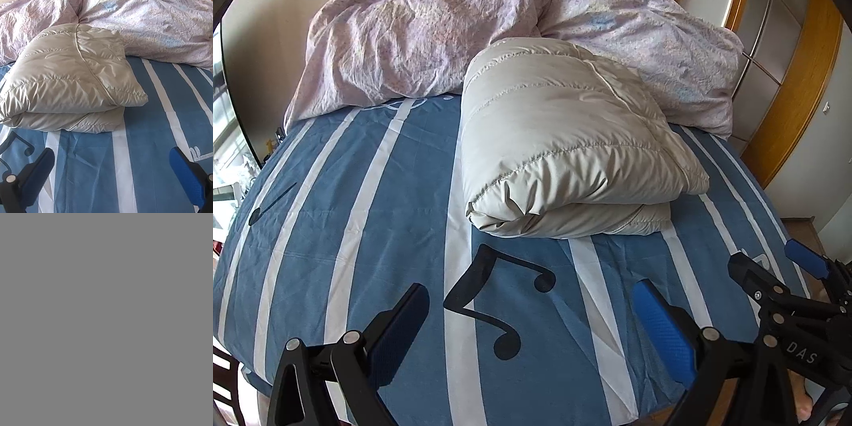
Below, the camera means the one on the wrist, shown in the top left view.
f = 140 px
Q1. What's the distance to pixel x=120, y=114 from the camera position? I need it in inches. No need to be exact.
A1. Maybe 11 in.

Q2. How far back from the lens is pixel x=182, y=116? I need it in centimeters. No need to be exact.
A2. Somewhere near 31 cm.

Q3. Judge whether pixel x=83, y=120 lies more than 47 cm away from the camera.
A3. No

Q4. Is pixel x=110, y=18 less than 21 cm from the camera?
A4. No

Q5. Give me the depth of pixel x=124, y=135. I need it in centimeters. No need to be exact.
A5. Maybe 27 cm.

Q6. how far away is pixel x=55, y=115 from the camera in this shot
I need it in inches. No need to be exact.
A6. Roughly 9 in from the viewpoint.

